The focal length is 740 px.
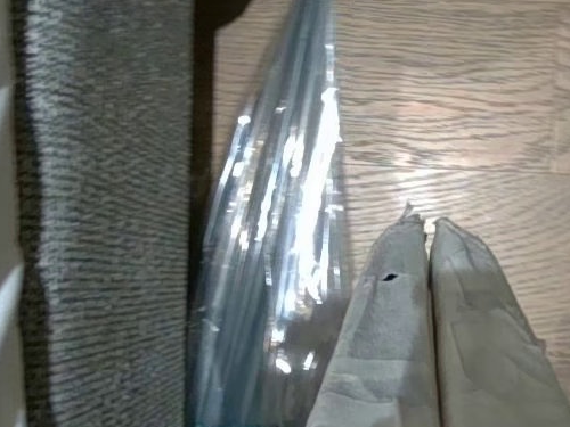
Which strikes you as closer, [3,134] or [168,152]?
[3,134]

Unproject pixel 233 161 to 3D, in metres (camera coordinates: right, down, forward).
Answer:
(-0.037, -0.037, 0.557)

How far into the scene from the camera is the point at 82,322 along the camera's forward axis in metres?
0.306

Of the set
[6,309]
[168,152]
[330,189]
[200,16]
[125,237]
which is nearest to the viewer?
[6,309]

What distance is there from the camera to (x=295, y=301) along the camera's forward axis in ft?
1.702

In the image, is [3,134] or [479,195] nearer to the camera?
[3,134]

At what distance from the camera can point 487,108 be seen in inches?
22.47

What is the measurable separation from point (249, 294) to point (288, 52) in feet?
0.601

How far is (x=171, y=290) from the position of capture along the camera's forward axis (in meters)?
0.432

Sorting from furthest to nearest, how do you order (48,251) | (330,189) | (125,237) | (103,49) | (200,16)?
(200,16), (330,189), (125,237), (103,49), (48,251)

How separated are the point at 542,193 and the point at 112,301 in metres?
0.361

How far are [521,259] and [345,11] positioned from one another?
0.777 feet

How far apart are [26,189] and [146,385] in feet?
0.474

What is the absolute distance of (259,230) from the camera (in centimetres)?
53.0

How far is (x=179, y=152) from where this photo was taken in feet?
1.475

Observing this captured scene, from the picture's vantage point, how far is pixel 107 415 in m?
0.330

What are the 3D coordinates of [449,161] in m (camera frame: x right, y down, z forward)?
(0.129, -0.040, 0.572)

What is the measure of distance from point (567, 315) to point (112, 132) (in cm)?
38.3

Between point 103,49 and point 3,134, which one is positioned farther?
point 103,49

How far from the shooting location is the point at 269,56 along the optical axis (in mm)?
571

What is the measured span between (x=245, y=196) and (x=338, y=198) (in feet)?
0.229

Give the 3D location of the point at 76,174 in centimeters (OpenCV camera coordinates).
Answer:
(-7.9, -1.4, 29.6)

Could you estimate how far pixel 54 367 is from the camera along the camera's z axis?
0.940 ft
